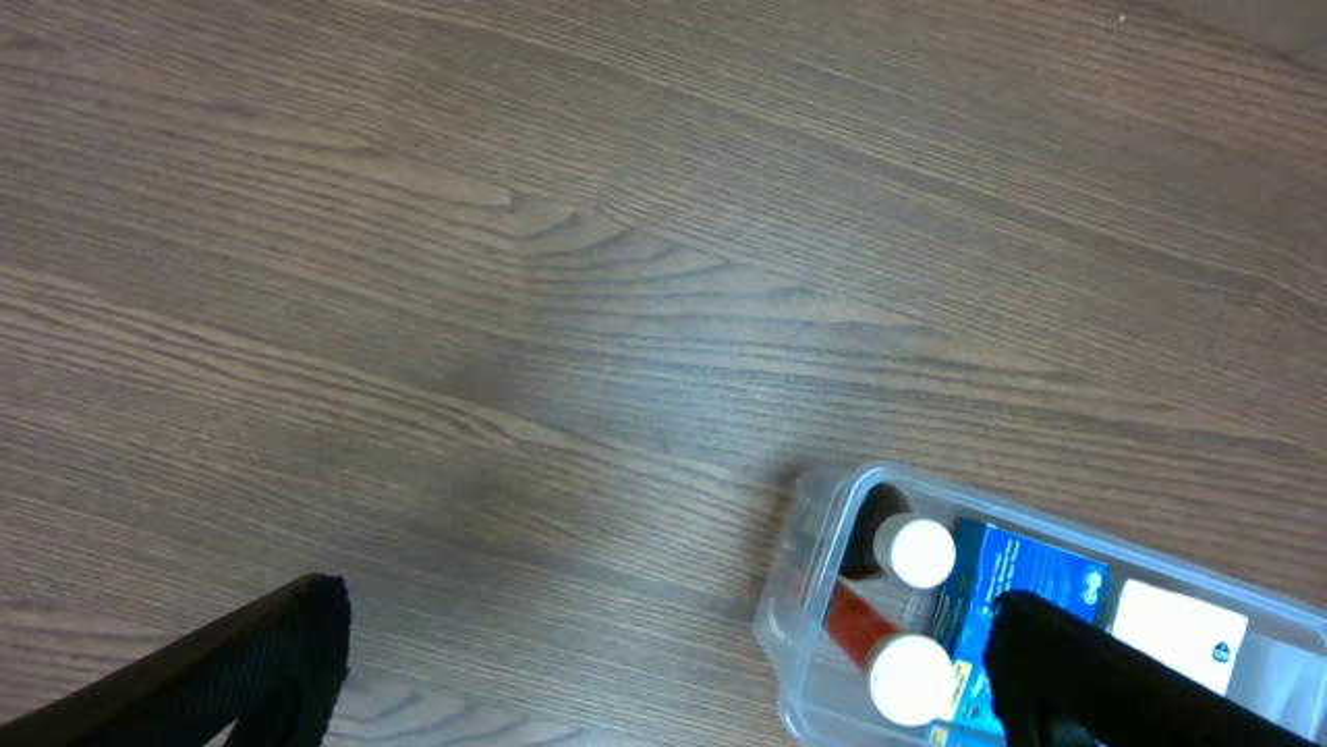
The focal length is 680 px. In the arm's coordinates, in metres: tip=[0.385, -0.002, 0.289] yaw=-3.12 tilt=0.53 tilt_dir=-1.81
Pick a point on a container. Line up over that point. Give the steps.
Container: at (832, 716)
Going straight down, the gripper lands at: (588, 460)
Gap right in the image ≈ 0.129 m
Gap up in the image ≈ -0.134 m
Image right, in the arm's axes = (cos(yaw), sin(yaw)) = (cos(-3.12), sin(-3.12)) = (-1.000, -0.022)
Image up, in the arm's axes = (-sin(yaw), cos(yaw)) = (0.022, -1.000)
Move = gap right × image right + gap up × image up = 0.129 × (-1.000, -0.022) + (-0.134) × (0.022, -1.000) = (-0.132, 0.131) m
Goal = tip + move = (0.385, -0.002) + (-0.132, 0.131) = (0.253, 0.129) m
Distance to move = √((-0.132)² + 0.131²) = 0.186 m
Lined up already (within 0.02 m)? 0.186 ≥ 0.02, so no
